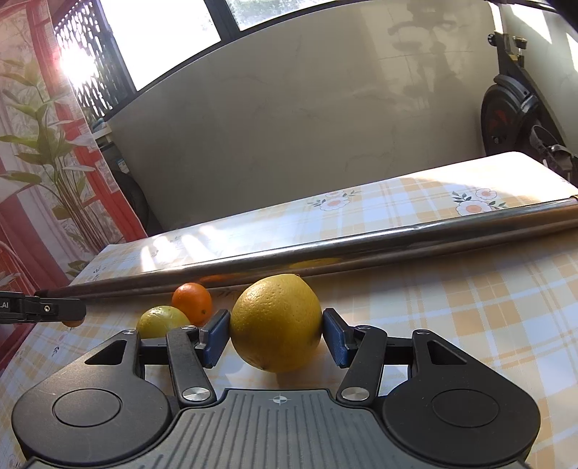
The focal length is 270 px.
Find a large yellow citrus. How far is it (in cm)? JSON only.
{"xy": [276, 323], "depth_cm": 11.7}
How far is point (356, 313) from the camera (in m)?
0.18
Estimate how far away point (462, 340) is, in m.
0.13
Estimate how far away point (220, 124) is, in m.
1.27
